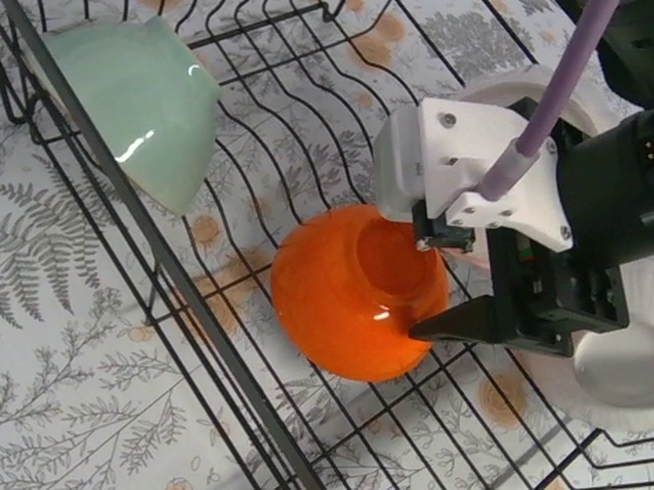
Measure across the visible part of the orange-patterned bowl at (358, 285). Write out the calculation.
True span ≈ 8.6 cm
Opposite edges: (277, 252), (416, 322)
Span in pixels = √((416 - 277)² + (322 - 252)²) = 156 px
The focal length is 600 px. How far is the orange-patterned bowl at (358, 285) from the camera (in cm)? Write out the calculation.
Distance from the camera = focal length · true span / span in pixels = 600 · 8.6 / 156 = 33.1 cm
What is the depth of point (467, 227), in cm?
23.3
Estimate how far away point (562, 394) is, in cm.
37.2
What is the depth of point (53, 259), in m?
0.366
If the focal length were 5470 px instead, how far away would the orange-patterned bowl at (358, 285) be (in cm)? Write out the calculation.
Distance from the camera = focal length · true span / span in pixels = 5470 · 8.6 / 156 = 301.6 cm
